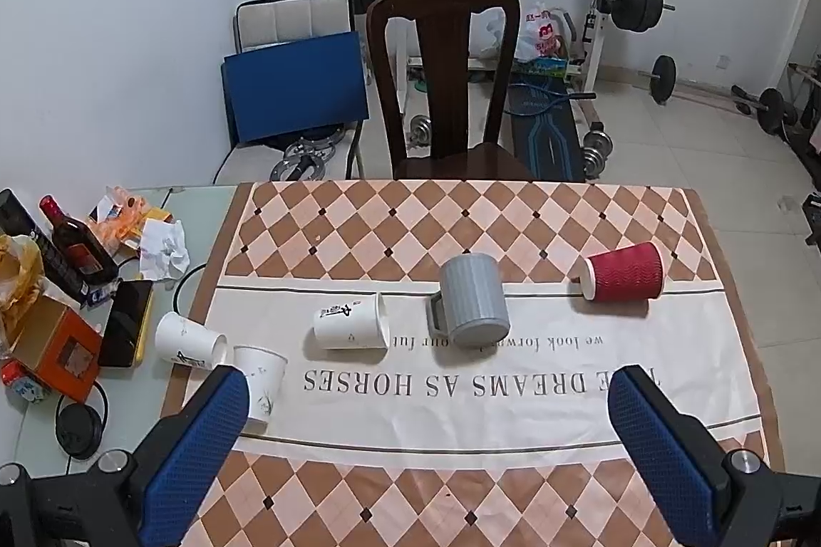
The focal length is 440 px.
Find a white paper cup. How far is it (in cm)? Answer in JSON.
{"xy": [182, 340], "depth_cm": 49.1}
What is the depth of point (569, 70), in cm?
200.7
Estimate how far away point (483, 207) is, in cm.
70.7
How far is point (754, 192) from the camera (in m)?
1.751
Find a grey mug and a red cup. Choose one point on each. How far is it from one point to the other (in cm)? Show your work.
Grey mug: pixel (467, 308), depth ≈ 51.1 cm
Red cup: pixel (630, 273), depth ≈ 54.6 cm
Difference in the image plane ≈ 23.0 cm
Depth difference = 54.6 − 51.1 = 3.5 cm
Total distance = √(difference in the image plane² + depth difference²) = √(23.0² + 3.5²) = 23.3 cm
